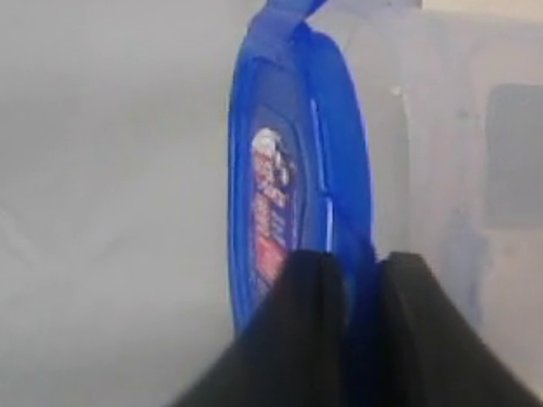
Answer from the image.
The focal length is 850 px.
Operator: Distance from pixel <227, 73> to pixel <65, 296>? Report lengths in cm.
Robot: ~15.9 cm
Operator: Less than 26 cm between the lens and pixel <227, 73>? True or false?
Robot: false
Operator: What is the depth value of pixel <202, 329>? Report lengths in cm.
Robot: ~53.8 cm
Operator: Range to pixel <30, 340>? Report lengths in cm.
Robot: ~51.9 cm
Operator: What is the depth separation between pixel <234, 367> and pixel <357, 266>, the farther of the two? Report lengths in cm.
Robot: ~2.8 cm
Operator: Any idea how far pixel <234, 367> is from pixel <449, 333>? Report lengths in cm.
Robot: ~2.3 cm
